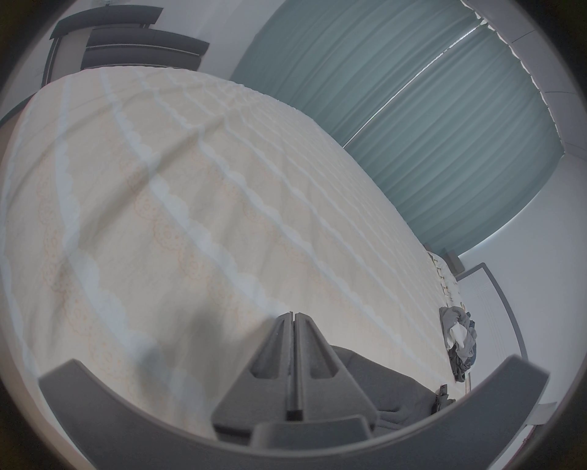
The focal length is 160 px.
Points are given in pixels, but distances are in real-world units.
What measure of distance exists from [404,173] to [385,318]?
1.524 meters

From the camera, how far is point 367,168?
4.414 ft

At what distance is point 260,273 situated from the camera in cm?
12.4

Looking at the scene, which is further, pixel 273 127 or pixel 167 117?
pixel 273 127

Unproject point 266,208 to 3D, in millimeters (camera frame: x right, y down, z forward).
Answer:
(-29, -29, 169)

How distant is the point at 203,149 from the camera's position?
0.512 feet

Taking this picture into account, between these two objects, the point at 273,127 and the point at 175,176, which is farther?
the point at 273,127

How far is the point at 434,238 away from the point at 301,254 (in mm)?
1932

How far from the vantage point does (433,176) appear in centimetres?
110.2

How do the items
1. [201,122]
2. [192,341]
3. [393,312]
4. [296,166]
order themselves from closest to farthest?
[192,341] → [201,122] → [393,312] → [296,166]

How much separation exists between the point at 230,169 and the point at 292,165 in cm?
13.9

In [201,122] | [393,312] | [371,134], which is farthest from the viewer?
[371,134]

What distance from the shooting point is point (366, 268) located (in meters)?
0.237

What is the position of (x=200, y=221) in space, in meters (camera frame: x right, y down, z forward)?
(-0.073, -0.011, 0.114)

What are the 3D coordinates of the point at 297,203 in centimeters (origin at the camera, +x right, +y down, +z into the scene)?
(0.6, -4.4, 21.3)

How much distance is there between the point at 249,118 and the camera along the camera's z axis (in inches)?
11.56

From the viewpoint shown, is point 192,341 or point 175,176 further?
point 175,176

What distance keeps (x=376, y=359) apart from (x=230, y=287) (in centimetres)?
18.5

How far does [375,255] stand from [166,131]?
382 mm

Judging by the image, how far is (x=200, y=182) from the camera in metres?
0.133

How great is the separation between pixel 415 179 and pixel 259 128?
153.8 cm

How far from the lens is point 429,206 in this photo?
124.2cm

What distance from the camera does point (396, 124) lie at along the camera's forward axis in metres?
1.044
